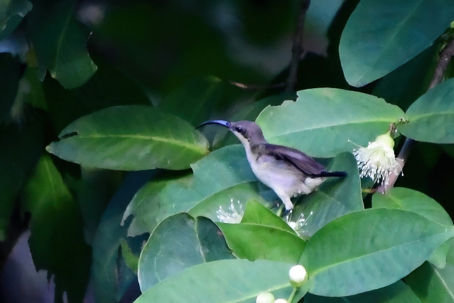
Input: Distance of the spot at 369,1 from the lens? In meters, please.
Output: 0.374 m
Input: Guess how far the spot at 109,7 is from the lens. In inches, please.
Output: 21.0 in
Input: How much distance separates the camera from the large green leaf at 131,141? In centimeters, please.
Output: 41.6 cm
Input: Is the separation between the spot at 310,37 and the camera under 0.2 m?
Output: no
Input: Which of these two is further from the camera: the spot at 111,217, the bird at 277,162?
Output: the spot at 111,217
